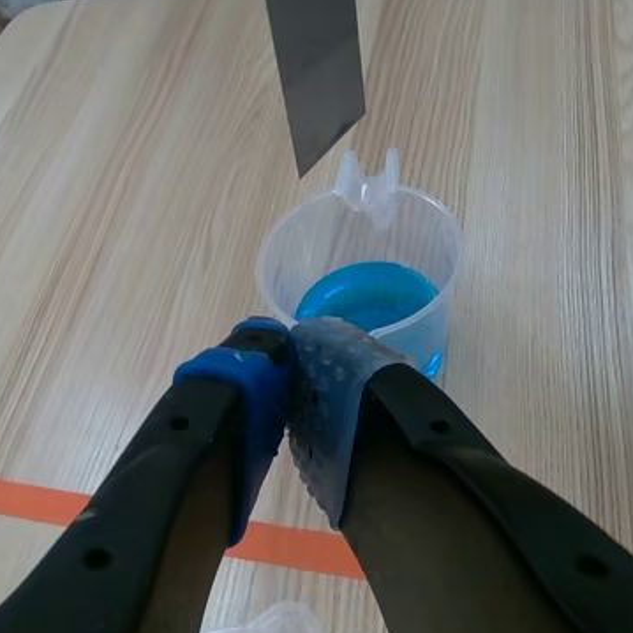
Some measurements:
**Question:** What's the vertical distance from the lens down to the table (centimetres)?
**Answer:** 32.7cm

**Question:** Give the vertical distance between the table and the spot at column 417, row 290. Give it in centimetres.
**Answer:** 3.8cm

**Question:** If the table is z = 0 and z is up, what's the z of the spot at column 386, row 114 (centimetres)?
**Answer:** 0.0cm

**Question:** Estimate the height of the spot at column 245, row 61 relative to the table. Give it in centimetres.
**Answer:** 0.0cm

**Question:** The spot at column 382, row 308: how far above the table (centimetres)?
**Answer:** 2.7cm

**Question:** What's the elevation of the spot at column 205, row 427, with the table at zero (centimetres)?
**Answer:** 26.6cm

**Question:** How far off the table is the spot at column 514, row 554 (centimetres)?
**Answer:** 26.9cm

